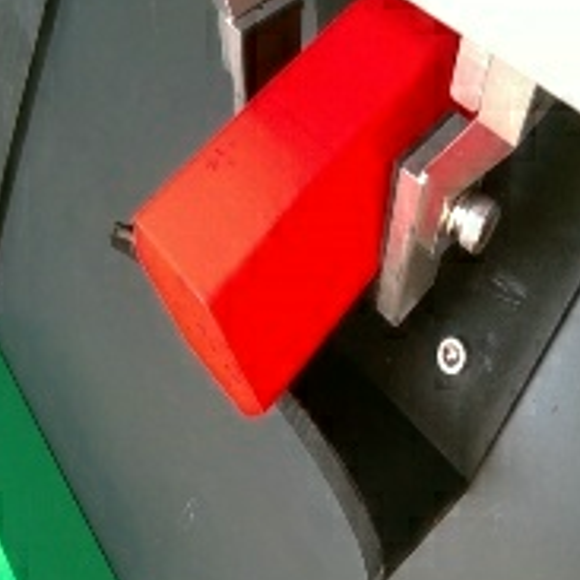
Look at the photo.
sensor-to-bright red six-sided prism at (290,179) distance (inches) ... 4.7
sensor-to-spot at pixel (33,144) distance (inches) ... 13.5
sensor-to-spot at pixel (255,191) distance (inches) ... 4.7
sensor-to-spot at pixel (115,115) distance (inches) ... 11.5
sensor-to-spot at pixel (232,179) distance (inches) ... 4.8
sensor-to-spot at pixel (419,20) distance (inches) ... 5.5
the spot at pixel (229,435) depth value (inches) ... 9.3
